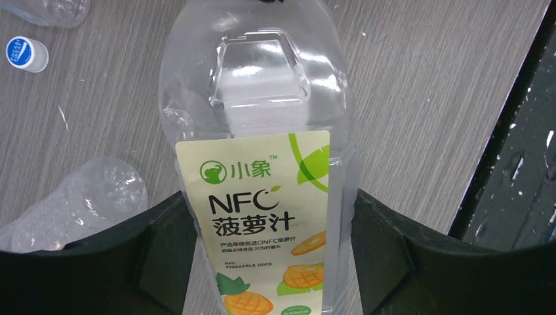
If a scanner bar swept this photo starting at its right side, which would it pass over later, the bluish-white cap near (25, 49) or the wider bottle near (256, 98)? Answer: the bluish-white cap
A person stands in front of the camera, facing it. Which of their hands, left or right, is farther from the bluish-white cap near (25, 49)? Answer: left
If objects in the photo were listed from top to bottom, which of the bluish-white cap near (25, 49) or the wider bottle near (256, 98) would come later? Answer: the wider bottle
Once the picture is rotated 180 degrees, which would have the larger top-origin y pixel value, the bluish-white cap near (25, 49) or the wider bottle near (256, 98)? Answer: the bluish-white cap
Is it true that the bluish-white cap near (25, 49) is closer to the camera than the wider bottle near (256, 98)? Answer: no
